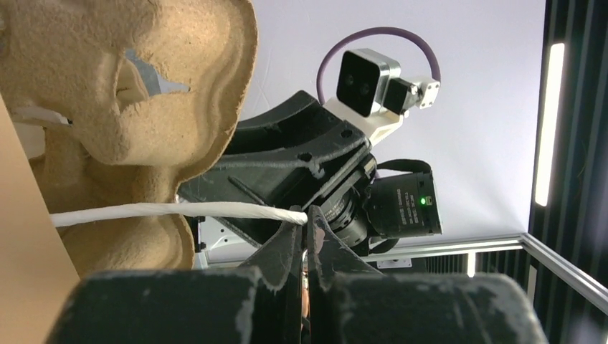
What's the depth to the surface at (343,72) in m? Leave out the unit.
0.240
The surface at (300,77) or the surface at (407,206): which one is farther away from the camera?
surface at (300,77)
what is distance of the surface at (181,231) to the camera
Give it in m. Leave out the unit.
0.143
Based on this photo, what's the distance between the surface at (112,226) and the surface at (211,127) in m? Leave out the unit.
0.063
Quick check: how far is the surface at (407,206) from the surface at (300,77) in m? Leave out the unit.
0.591
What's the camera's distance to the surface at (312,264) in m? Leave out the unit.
0.081
